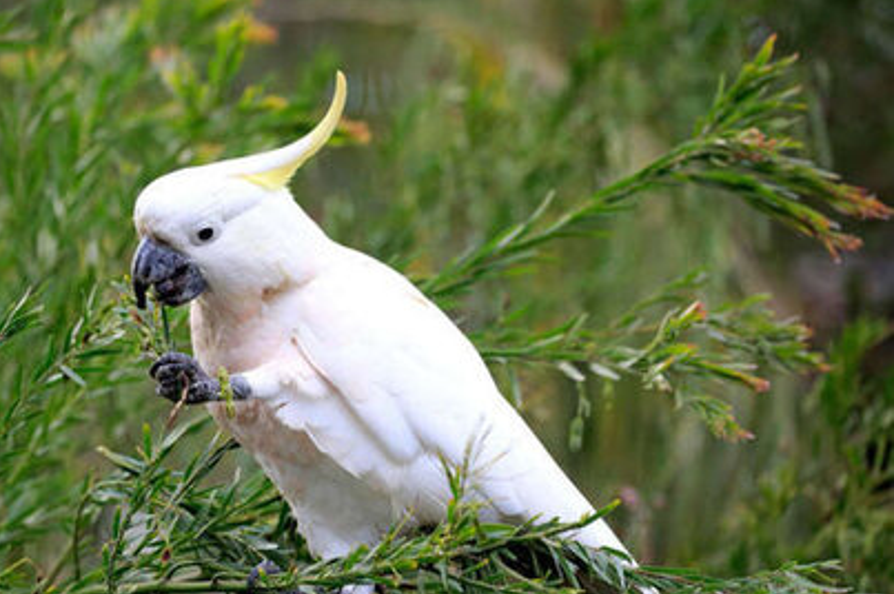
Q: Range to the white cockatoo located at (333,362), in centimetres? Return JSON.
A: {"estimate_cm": 94.4}
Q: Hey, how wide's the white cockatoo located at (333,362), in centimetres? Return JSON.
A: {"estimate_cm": 13.5}
